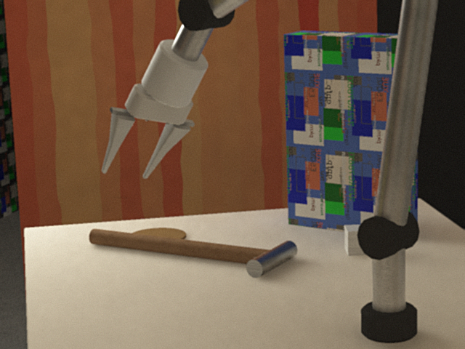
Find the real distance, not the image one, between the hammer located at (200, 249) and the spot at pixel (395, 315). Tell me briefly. Around 0.45 m, point to point.
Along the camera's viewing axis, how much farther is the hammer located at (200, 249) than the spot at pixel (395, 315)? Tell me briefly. I'd say 0.37 m.
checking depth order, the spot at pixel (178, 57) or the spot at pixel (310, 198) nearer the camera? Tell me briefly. Should be the spot at pixel (178, 57).
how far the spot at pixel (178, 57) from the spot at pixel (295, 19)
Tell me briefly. Approximately 0.78 m.
